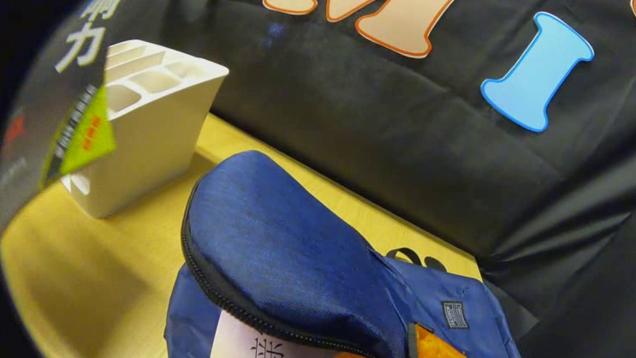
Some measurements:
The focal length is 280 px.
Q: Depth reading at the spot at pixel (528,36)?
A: approximately 34.9 centimetres
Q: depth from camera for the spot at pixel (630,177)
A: approximately 32.2 centimetres
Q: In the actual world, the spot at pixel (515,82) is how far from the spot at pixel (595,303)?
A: approximately 64.6 centimetres
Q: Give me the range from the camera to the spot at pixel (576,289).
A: approximately 41.2 centimetres
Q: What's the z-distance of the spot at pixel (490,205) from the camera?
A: approximately 48.7 centimetres
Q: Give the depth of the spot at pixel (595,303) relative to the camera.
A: approximately 33.9 centimetres
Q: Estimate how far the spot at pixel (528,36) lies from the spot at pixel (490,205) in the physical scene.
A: approximately 42.4 centimetres
